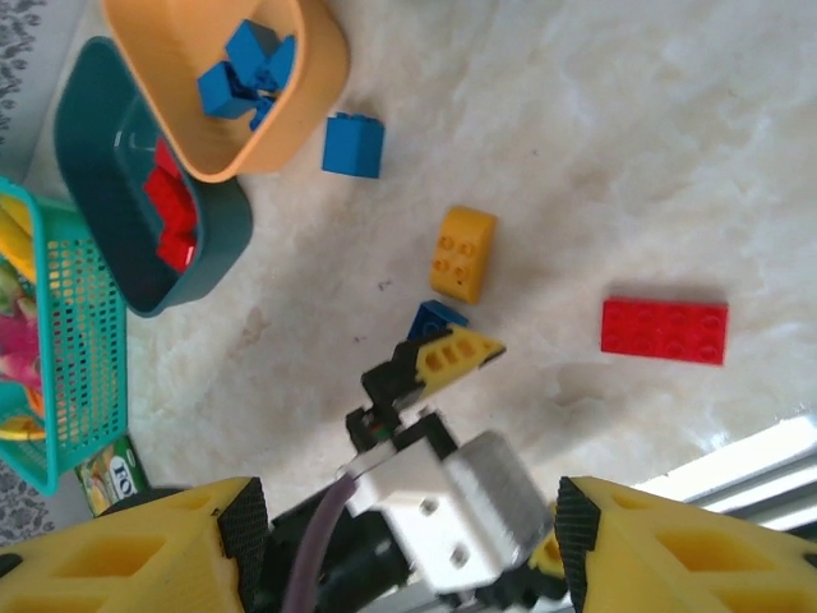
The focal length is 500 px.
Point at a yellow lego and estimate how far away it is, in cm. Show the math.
Position in the image: (466, 230)
Edge pixels: (452, 296), (472, 210)
Apparent span = sqrt((472 - 452)^2 + (296 - 210)^2) = 88 px
Actual span: about 5.9 cm
Distance from the camera = focal length * actual span / apparent span = 500 * 5.9 / 88 = 33.5 cm
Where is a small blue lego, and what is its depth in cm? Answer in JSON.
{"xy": [225, 98], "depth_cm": 41.4}
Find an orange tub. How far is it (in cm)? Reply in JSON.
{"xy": [169, 38], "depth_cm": 46.8}
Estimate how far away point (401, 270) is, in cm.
38.7
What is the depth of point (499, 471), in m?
0.17
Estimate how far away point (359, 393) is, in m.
0.43
